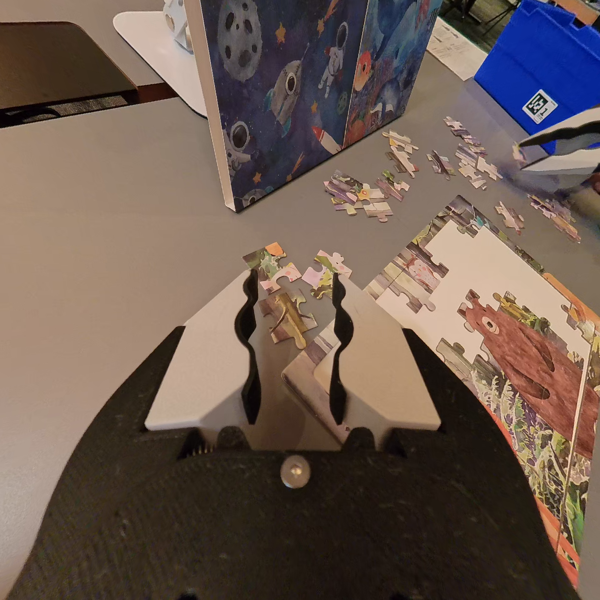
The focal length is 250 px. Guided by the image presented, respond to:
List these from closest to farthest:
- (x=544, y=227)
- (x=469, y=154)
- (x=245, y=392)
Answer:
(x=245, y=392) < (x=544, y=227) < (x=469, y=154)

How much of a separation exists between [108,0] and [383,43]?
28.8 cm

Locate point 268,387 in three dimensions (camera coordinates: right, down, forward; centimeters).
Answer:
(-1.9, 5.3, 15.2)

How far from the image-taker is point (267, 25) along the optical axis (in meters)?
0.14

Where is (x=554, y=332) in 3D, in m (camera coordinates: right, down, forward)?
(0.248, 0.032, 0.246)

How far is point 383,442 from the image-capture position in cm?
6.5

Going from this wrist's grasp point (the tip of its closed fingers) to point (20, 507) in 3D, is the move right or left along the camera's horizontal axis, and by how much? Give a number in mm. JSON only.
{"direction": "left", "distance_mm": 117}

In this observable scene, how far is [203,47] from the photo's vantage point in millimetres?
121

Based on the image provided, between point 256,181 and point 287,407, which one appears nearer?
point 287,407

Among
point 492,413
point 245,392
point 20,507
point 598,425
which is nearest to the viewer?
point 245,392

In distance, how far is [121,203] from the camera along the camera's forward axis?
17.4 centimetres

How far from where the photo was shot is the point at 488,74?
18.04 inches

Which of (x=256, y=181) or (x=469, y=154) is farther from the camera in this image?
(x=469, y=154)

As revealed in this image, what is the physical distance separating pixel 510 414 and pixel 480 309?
87 mm

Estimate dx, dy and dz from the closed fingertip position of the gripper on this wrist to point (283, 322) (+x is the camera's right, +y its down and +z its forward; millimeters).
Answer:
(-11, 30, 19)

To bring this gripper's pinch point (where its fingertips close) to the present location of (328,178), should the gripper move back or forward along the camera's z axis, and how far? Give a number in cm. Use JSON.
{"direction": "forward", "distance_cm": 9.3}

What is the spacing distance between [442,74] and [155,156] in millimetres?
522

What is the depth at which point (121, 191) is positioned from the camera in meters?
0.18

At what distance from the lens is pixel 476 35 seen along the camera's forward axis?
2.98m

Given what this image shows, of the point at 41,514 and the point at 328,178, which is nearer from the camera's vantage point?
the point at 41,514

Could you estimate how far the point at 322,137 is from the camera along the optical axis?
0.23m

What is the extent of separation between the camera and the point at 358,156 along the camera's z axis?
0.900 feet

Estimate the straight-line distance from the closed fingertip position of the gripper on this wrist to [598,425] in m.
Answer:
0.29

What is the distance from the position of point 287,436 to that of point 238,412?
9.0 cm

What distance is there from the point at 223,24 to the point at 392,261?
0.610 feet

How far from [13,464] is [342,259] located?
21.6 centimetres

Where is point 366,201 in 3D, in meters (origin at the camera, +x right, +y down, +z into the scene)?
(0.065, -0.097, 0.248)
